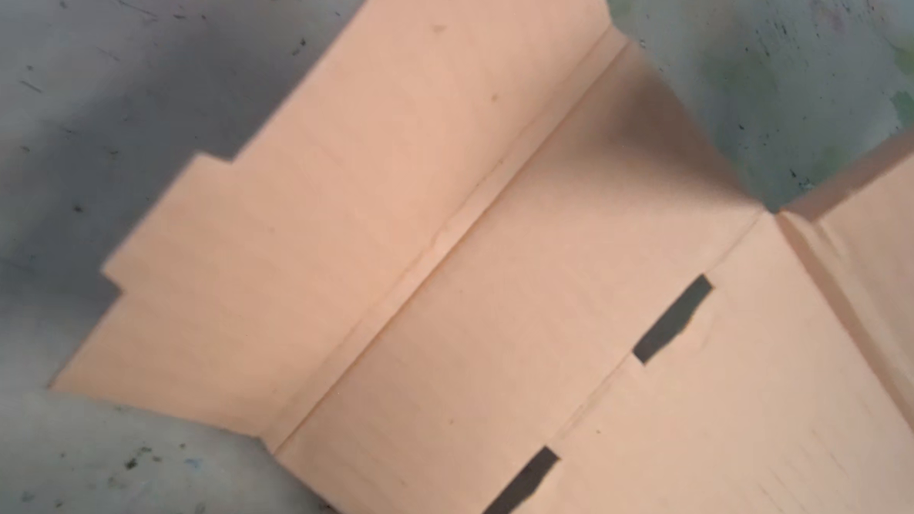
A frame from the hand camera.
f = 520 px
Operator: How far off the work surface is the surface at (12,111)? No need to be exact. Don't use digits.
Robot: zero millimetres
